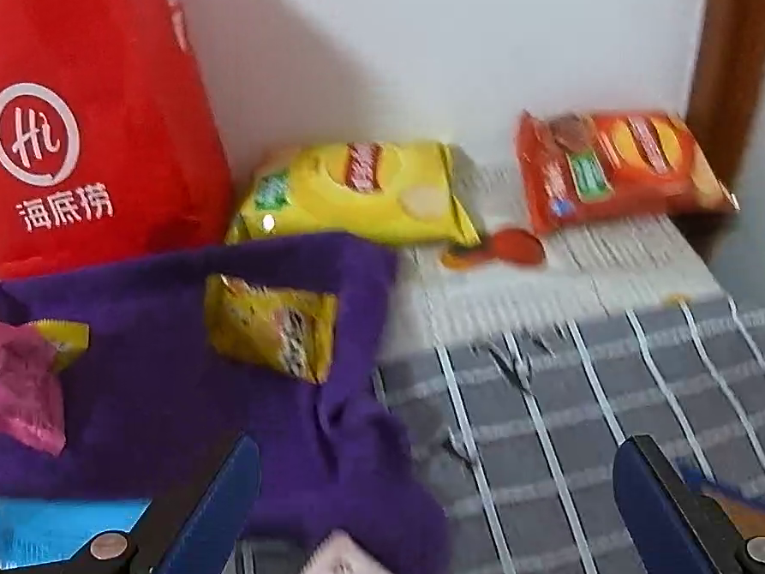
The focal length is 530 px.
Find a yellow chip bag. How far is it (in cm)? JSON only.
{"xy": [381, 194], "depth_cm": 39.8}
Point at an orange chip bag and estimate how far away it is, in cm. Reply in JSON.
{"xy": [595, 166], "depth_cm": 41.7}
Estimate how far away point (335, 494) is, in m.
0.225
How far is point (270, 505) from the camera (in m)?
0.223
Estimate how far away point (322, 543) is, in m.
0.237
